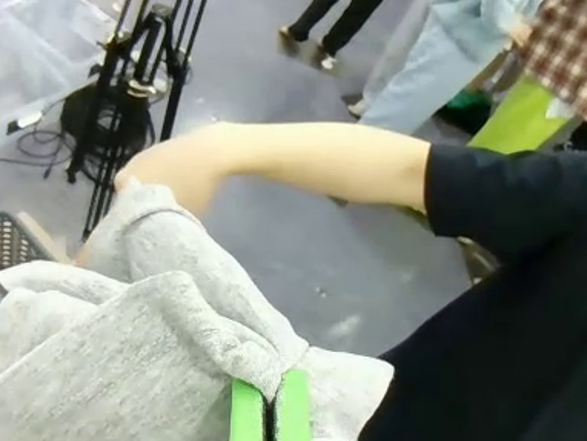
**Question:** How much distance lies between pixel x=229, y=143 and pixel x=22, y=57, point to point? Answer in metres. Return JSON.
**Answer:** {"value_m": 1.91}

**Question:** Pixel x=229, y=143 or pixel x=288, y=114: which one is nearer the camera? Return JSON.
**Answer:** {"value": "pixel x=229, y=143"}

**Question:** closest to cam between pixel x=343, y=309 and pixel x=564, y=169? Return JSON.
**Answer:** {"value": "pixel x=564, y=169"}

**Question:** Out of pixel x=308, y=106 and pixel x=512, y=25, which is closer in? Return JSON.
**Answer:** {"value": "pixel x=512, y=25"}

**Question:** Quick check: how far is pixel x=288, y=114 from pixel x=564, y=169? Answer in metres. Return JSON.
**Answer:** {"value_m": 2.07}

**Question:** From the camera's point of view, is pixel x=22, y=57 more than 2.8 m away? Return JSON.
**Answer:** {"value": false}

